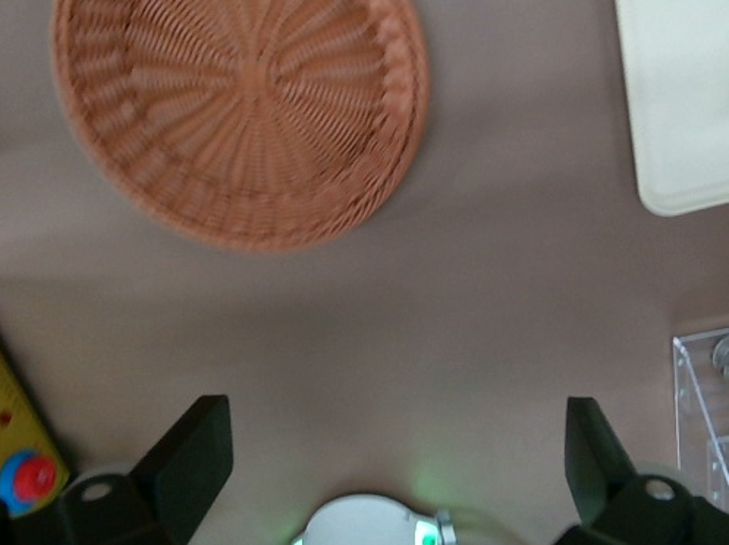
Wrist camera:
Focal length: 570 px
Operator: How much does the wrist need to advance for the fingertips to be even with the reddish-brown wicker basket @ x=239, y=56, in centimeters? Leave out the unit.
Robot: 34.1
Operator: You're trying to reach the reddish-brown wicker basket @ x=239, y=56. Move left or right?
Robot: left
